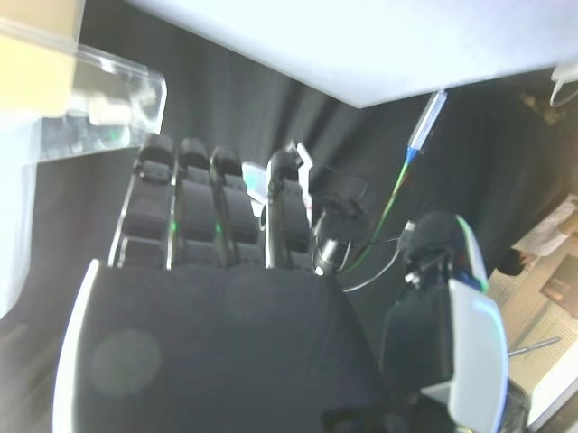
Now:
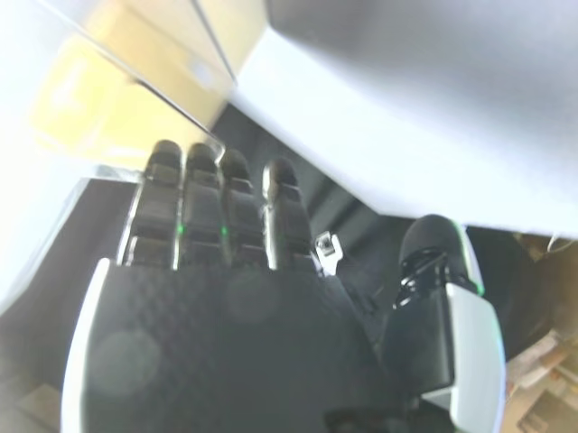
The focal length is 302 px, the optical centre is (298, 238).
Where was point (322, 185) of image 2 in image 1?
[292, 85]
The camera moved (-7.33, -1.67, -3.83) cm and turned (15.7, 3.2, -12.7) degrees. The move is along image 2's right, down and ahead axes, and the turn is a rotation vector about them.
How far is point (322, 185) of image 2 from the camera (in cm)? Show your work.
Match in image 1: (292, 85)
Lens distortion: small
Without the rotation = (292, 85) rotated by (-15.7, -3.2, 12.7) degrees = (299, 178)
Shift in x = 299 - 322 = -23 px
Pixels from centre = 299 - 298 = 1 px
Depth = (focal length × move right - pixels from centre × move ahead) / shift = (302 × (-7.33) - 1 × (-3.83)) / (-23) = (-2213.66 - (-3.83)) / (-23) = -2209.83 / (-23) = 96.1 cm
